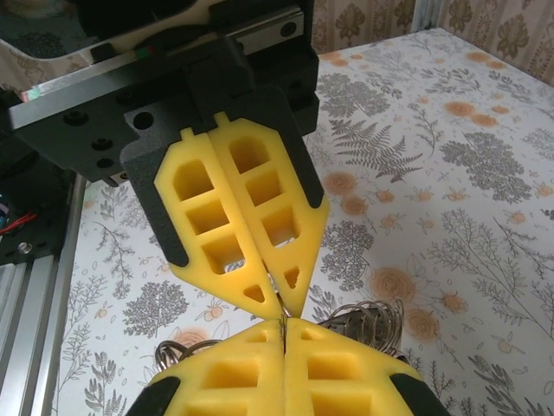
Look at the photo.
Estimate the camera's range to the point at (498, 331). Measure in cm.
I'd say 27.9 cm.

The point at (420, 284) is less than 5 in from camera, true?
nope

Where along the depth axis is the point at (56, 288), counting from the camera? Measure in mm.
Depth: 355 mm.

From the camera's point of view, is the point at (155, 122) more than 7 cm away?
yep

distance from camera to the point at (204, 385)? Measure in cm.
Its depth is about 6.4 cm.

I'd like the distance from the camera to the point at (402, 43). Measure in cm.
The depth is 66.7 cm.

